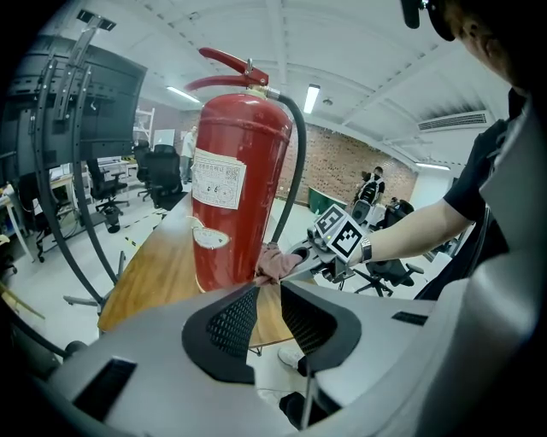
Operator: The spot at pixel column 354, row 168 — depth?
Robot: 3.50 m
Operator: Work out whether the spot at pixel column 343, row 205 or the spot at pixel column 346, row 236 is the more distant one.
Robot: The spot at pixel column 343, row 205
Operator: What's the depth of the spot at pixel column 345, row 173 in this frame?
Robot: 3.58 m
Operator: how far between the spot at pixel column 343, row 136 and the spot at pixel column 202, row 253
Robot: 4.52 m
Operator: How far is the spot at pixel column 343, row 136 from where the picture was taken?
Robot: 3.25 m
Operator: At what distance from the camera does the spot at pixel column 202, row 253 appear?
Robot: 0.18 m
